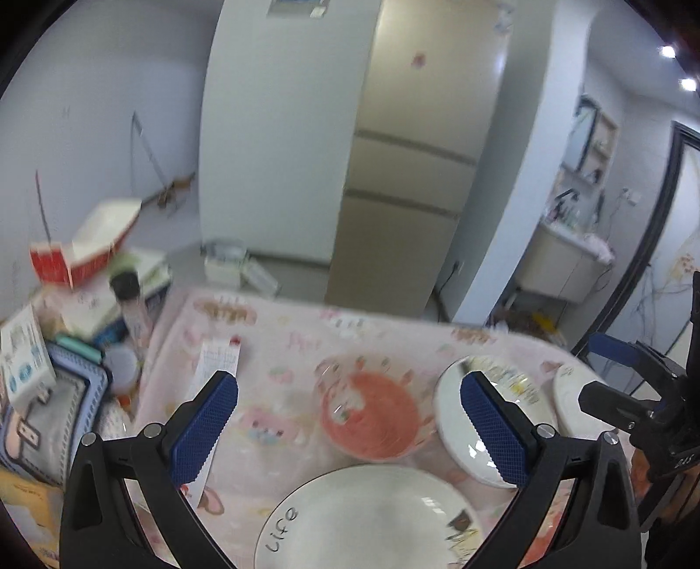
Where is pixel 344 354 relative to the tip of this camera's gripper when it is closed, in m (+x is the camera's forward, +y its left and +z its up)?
(0.232, 0.007, -0.046)

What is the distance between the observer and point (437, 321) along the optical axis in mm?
1654

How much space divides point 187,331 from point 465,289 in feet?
4.697

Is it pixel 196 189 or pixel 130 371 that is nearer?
pixel 130 371

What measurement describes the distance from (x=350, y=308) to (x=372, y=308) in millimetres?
116

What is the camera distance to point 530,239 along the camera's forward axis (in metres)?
1.286

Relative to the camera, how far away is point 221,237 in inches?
67.72

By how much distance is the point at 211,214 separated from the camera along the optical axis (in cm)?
160.2

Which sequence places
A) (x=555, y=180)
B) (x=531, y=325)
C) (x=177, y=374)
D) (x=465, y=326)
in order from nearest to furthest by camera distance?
(x=177, y=374)
(x=555, y=180)
(x=465, y=326)
(x=531, y=325)

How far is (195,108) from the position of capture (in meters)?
2.322

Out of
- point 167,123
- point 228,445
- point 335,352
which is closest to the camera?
point 228,445

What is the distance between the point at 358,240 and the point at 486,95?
85.7 centimetres

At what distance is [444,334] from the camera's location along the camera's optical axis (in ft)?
1.429

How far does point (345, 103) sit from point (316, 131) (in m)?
0.235

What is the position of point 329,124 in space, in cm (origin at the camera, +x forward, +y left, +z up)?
(128.6, 11.6, 95.8)

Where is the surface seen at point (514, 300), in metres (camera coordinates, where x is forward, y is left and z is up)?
(1.931, -1.367, -0.041)

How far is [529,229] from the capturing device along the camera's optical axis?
3.793 ft

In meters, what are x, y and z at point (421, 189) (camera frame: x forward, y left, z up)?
(1.010, -0.290, 0.431)

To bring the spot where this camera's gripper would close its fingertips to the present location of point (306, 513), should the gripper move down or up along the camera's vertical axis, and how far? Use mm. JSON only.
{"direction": "down", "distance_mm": 160}

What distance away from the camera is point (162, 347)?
27.1 cm

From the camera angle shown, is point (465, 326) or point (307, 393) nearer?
point (307, 393)

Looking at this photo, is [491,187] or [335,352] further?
[491,187]

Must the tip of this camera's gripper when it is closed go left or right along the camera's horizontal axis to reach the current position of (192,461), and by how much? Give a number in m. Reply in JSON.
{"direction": "left", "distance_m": 0.049}

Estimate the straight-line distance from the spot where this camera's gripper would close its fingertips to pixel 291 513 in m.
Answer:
0.167

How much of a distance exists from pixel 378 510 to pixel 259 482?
120mm

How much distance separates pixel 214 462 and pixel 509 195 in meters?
1.418

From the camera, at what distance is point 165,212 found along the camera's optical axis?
7.217ft
